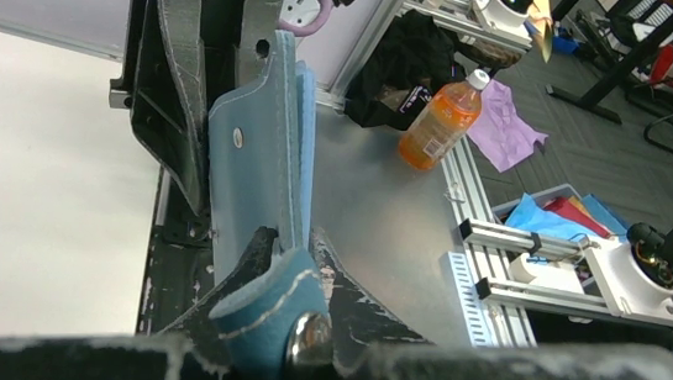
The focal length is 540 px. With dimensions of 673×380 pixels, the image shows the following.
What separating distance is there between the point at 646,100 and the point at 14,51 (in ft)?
14.725

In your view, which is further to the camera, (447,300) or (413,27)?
(413,27)

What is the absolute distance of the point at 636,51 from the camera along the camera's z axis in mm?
3572

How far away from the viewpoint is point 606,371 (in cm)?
3.5

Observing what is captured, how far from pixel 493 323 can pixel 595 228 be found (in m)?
1.743

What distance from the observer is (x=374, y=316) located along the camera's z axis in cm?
8.5

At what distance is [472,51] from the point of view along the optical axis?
1.683 metres

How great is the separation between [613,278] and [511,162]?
1.876 m

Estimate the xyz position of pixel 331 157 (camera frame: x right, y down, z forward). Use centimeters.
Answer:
(-1.0, -5.6, 90.9)

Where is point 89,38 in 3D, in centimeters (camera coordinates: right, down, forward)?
(-42.6, -26.1, 87.8)

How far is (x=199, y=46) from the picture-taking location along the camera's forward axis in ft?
0.741

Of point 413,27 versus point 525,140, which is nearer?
point 413,27

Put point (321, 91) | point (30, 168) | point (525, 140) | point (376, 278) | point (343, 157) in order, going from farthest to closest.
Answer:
point (525, 140)
point (321, 91)
point (343, 157)
point (376, 278)
point (30, 168)

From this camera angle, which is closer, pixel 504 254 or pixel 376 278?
pixel 376 278

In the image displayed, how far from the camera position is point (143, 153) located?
74.1 cm

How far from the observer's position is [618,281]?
974 millimetres

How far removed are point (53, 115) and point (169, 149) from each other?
56.3cm

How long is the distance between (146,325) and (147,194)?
0.185 meters

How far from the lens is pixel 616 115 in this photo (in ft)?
12.343

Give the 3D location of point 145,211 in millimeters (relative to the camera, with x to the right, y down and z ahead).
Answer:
(-252, 28, 688)

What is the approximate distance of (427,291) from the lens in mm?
823

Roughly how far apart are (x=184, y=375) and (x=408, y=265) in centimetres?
81.6

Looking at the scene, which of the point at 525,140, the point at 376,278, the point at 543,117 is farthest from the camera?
the point at 543,117
